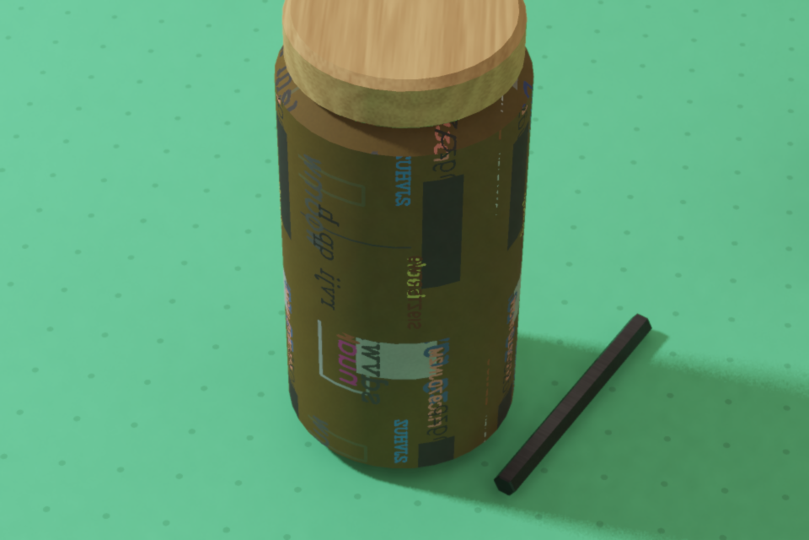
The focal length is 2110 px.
What's the range from the camera to the jar located at x=403, y=220 in mm? 520
Could you estimate how far the spot at x=476, y=180 is from the camera in mm? 518
What is the depth value of the spot at x=326, y=252 in mm? 537
What distance separates the spot at x=285, y=3 from the camera in mm? 518
